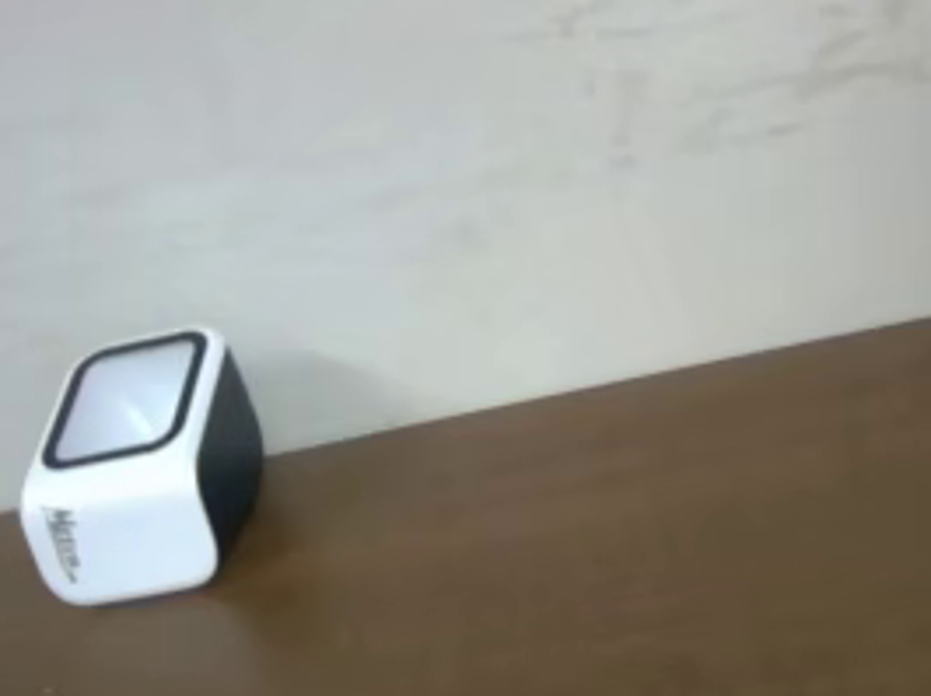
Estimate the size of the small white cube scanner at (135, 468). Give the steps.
True span ≈ 11.5 cm
Endpoints: (26, 491), (259, 444)
Span in pixels = sqrt((259 - 26)^2 + (491 - 444)^2) = 238 px
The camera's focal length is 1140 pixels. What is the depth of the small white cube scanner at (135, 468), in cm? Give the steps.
Distance from the camera = focal length * true span / span in pixels = 1140 * 11.5 / 238 = 55.1 cm
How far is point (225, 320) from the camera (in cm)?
61.5
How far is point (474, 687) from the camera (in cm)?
41.6
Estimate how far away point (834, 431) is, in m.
0.520
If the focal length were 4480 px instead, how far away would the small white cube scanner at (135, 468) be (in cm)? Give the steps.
Distance from the camera = focal length * true span / span in pixels = 4480 * 11.5 / 238 = 216.5 cm
